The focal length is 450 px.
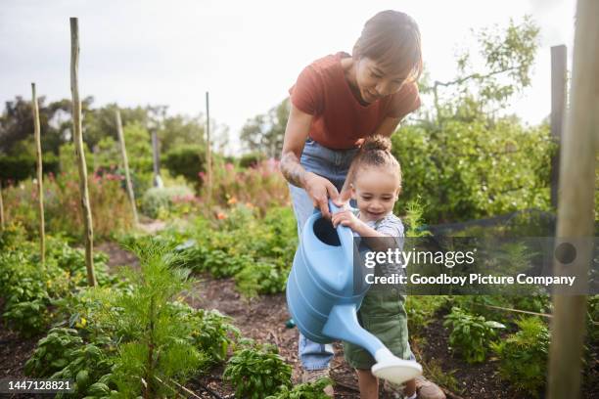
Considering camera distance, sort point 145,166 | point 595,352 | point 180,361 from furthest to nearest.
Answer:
1. point 145,166
2. point 595,352
3. point 180,361

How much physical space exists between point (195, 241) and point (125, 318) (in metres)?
2.89

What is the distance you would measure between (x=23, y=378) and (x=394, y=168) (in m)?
2.07

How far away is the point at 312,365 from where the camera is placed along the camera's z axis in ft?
6.71

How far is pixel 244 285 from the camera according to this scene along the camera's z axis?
3.28 m

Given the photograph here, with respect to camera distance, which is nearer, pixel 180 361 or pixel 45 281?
pixel 180 361

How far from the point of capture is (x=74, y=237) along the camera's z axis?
5980mm

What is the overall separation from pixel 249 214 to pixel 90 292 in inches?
130

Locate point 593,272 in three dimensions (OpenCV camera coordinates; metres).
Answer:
(1.53, 0.38, 2.33)

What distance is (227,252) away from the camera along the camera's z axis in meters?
4.54

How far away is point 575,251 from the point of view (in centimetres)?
88

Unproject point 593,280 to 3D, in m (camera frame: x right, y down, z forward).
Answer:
(1.53, 0.42, 2.33)

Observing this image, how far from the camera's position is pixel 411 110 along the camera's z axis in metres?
2.12

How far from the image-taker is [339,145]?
210 centimetres

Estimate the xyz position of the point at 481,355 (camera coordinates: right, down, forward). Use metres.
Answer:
(0.87, 0.75, 2.14)

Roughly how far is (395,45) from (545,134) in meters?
3.01

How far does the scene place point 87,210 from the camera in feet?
9.48

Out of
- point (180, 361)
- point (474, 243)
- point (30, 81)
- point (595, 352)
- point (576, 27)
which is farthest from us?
point (30, 81)

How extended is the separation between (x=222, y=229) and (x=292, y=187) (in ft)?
11.9

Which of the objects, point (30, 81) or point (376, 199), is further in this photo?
point (30, 81)

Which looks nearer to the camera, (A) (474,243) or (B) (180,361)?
(B) (180,361)

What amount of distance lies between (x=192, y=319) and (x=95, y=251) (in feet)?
11.4

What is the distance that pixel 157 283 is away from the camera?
5.43ft
